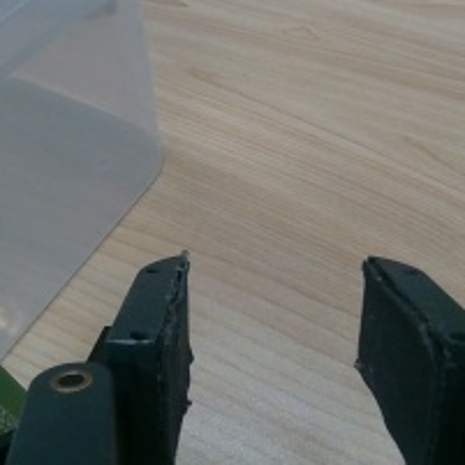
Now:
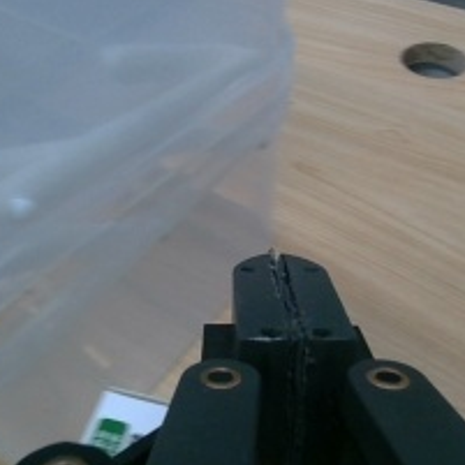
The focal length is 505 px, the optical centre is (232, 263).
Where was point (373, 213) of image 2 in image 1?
[281, 118]
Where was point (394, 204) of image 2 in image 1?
[305, 107]
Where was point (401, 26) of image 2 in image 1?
out of view
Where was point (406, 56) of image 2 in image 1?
out of view
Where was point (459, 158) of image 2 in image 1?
[376, 53]
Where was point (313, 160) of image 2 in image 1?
[211, 65]
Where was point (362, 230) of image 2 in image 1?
[268, 137]
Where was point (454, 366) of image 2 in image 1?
hidden
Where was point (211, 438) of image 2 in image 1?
on the gripper
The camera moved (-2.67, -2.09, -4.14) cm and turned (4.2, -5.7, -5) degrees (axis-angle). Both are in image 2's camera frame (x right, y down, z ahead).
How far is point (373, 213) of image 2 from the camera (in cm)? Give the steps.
Match in image 1: (281, 118)
Lens distortion: small
Without the rotation = (281, 118) rotated by (-4.2, 5.7, 5) degrees = (342, 162)
Parallax in y = 162 - 213 = -51 px
Pixels from centre = 162 - 263 = -101 px
Depth = (focal length · move down - pixels from centre · move ahead) / parallax = (505 · (-2.09) - (-101) · (-4.14)) / (-51) = (-1055.45 - 418.14) / (-51) = -1473.59 / (-51) = 28.9 cm
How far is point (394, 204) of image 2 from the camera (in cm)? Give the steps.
Match in image 1: (305, 107)
Lens distortion: small
Without the rotation = (305, 107) rotated by (-4.2, 5.7, 5) degrees = (367, 153)
Parallax in y = 153 - 204 = -51 px
Pixels from centre = 153 - 263 = -110 px
Depth = (focal length · move down - pixels from centre · move ahead) / parallax = (505 · (-2.09) - (-110) · (-4.14)) / (-51) = (-1055.45 - 455.4) / (-51) = -1510.85 / (-51) = 29.6 cm
